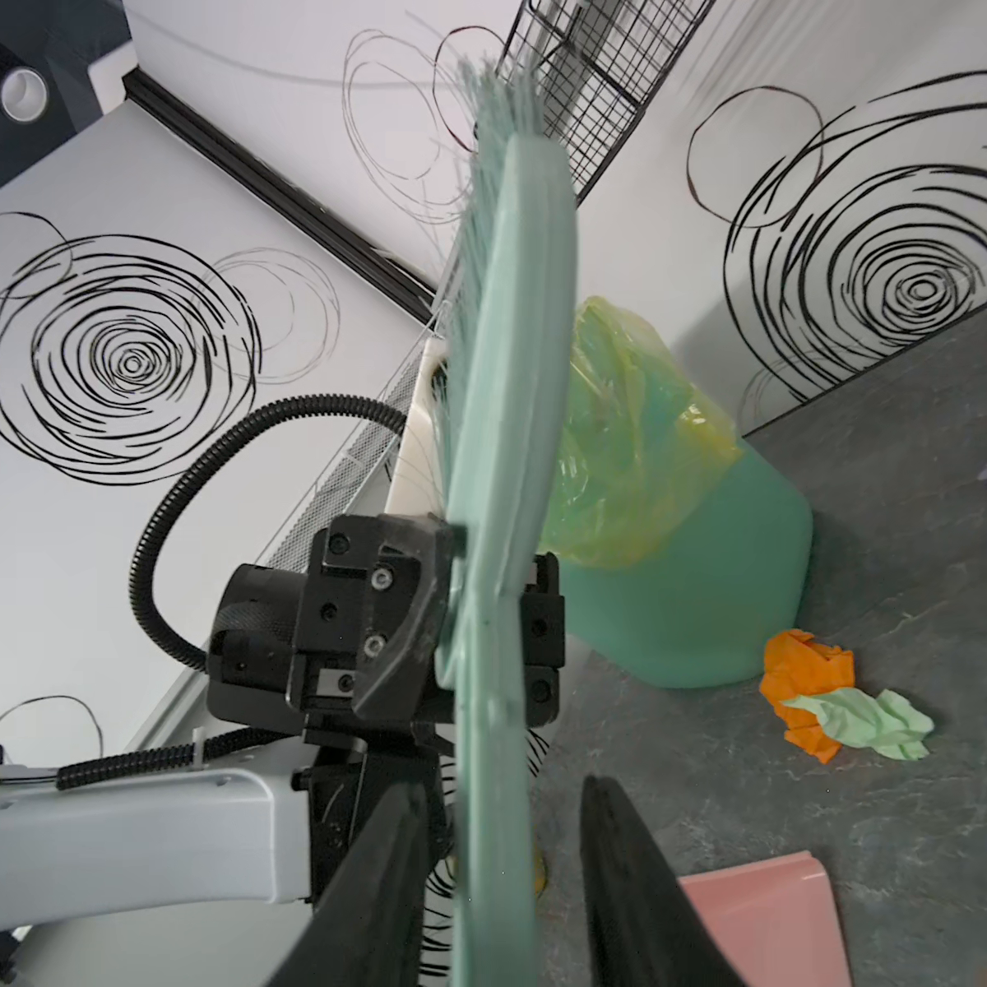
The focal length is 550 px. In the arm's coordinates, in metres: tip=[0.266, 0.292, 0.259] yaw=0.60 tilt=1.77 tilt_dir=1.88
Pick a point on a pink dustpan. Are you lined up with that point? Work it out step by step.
Pink dustpan: pixel (766, 906)
Where the gripper would land, going straight down: right of the image
Offset right in the image ≈ -0.071 m
Offset up in the image ≈ 0.198 m
Image right, in the arm's axes = (cos(yaw), sin(yaw)) = (cos(0.60), sin(0.60)) = (0.825, 0.565)
Image up, in the arm's axes = (-sin(yaw), cos(yaw)) = (-0.565, 0.825)
Move = offset right × image right + offset up × image up = -0.071 × (0.825, 0.565) + 0.198 × (-0.565, 0.825) = (-0.170, 0.123) m
Goal = tip + move = (0.266, 0.292) + (-0.170, 0.123) = (0.096, 0.415) m
Distance to move = √((-0.170)² + 0.123²) = 0.210 m
Lined up (within 0.02 m)? 0.210 ≥ 0.02, so no
